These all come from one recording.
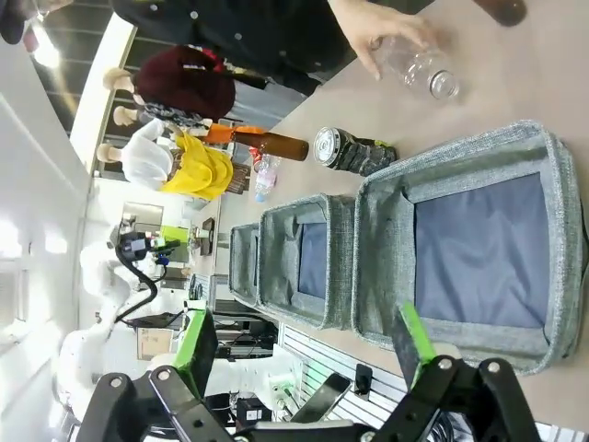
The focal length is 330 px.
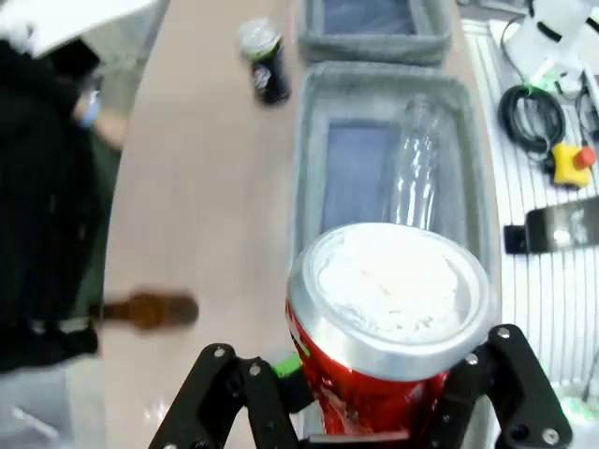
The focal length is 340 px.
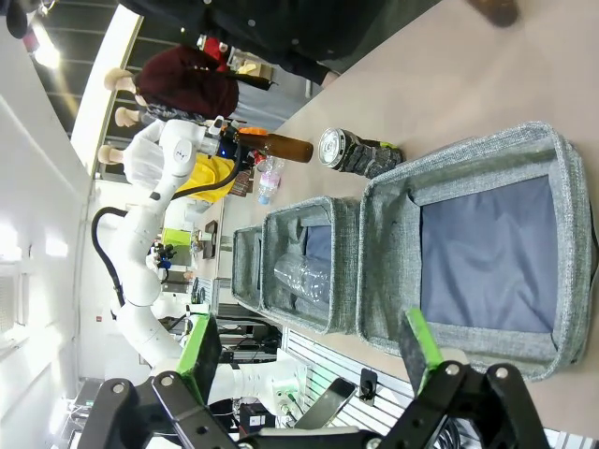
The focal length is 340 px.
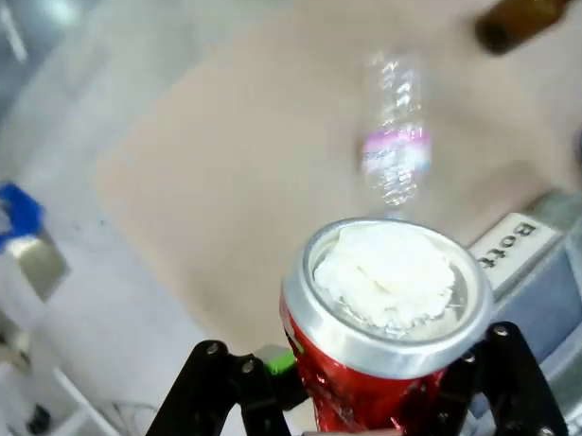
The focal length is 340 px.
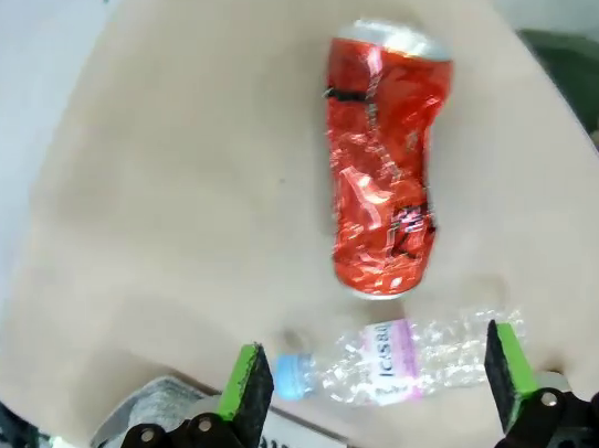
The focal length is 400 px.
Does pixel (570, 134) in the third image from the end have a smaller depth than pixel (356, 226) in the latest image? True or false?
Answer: False
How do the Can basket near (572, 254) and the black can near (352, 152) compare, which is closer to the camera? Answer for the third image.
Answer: Can basket
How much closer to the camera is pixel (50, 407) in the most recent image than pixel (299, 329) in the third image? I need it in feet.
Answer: 1.3
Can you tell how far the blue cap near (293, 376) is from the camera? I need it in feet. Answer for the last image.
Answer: 0.8
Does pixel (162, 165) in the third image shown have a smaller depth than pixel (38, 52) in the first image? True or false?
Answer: True
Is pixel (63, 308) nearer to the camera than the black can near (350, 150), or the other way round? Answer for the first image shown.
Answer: black can near (350, 150)
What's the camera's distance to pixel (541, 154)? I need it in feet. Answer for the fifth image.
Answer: 0.7
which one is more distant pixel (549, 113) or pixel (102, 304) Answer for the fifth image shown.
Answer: pixel (102, 304)
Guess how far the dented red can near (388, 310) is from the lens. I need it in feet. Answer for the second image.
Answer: 0.3
